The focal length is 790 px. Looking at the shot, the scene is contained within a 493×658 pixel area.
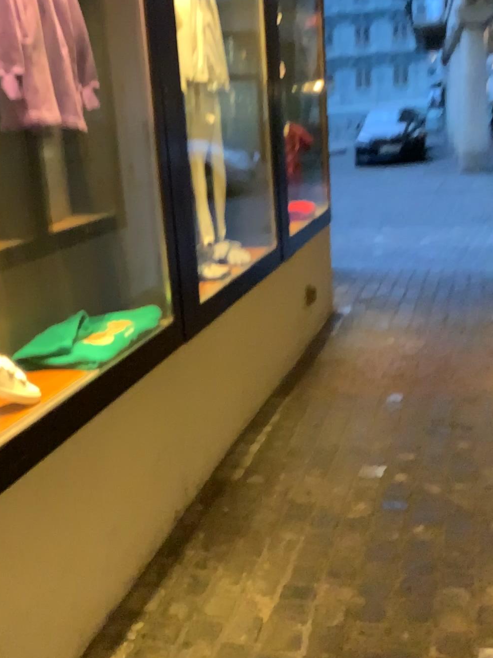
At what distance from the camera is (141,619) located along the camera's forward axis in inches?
85.3

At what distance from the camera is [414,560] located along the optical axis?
2.36m

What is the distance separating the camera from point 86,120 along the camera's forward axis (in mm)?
2396

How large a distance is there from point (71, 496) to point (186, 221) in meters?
1.05

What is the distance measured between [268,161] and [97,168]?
1435mm

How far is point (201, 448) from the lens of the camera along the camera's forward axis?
114 inches

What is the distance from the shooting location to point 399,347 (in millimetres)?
4437

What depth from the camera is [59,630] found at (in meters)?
1.90

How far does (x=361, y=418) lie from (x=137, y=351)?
4.87 feet

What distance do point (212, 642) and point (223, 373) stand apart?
4.08 feet

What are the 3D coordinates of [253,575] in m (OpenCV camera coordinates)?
(0.02, 0.71, 2.33)

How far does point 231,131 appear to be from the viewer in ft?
12.2

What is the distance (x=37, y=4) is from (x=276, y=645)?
181 centimetres

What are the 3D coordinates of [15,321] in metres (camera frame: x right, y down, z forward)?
(-0.63, -0.02, 2.15)

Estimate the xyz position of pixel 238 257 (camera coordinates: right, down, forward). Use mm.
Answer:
(-35, -322, 3587)

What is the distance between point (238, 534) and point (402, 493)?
60 cm

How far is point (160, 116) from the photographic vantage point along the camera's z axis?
2.47 metres

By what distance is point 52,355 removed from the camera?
2147mm
